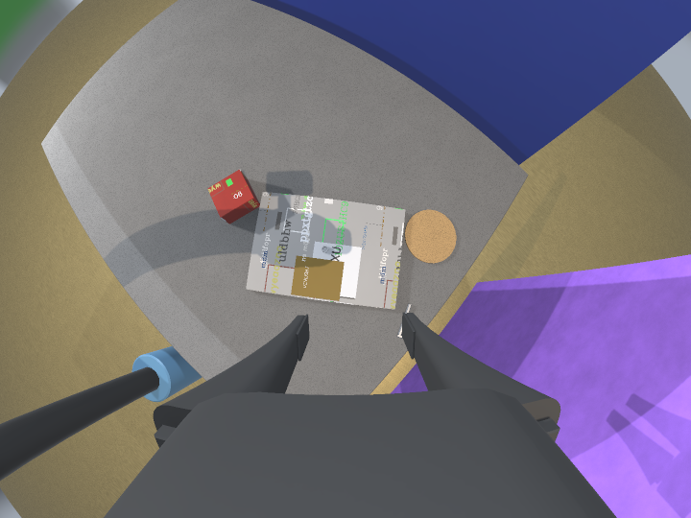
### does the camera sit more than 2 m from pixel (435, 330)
No

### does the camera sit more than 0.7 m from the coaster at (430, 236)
No

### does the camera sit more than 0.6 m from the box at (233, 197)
No

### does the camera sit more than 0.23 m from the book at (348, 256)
Yes

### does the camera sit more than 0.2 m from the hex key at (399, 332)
Yes

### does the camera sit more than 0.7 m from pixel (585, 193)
Yes

